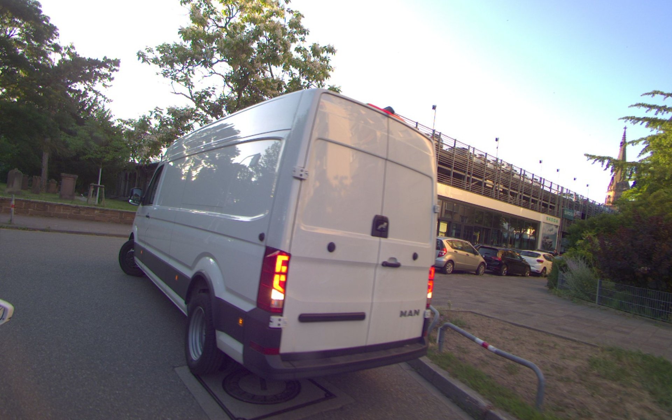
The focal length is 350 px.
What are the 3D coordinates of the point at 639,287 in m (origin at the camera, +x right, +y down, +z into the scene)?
(7.57, 1.63, 8.66)

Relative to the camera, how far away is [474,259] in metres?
16.1

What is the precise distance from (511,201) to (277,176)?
138 ft

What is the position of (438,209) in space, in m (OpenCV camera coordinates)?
(1.01, -0.10, 3.47)

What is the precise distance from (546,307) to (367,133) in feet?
27.0

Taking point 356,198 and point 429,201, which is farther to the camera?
point 429,201

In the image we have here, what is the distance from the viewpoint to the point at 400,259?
10.2 ft

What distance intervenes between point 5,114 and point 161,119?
1692cm

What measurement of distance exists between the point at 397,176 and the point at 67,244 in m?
9.33

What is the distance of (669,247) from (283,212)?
10.2 meters

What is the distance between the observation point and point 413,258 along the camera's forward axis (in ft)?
10.5

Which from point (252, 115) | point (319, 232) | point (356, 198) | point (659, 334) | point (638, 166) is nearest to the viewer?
point (319, 232)

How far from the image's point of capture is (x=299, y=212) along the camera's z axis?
2498mm

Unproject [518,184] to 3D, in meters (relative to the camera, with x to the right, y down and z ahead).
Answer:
(20.05, -3.71, 38.16)

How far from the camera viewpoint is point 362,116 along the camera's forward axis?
284 cm

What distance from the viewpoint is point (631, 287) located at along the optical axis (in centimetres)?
871

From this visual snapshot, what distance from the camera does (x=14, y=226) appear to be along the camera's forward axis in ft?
36.5

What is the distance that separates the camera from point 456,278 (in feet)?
42.8

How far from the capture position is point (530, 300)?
9.45 metres

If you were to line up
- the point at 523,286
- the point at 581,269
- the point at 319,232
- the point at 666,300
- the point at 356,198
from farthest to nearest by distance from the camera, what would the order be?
1. the point at 523,286
2. the point at 581,269
3. the point at 666,300
4. the point at 356,198
5. the point at 319,232

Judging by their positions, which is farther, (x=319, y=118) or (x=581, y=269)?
(x=581, y=269)

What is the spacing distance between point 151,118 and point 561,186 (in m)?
47.6

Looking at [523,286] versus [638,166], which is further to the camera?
[638,166]
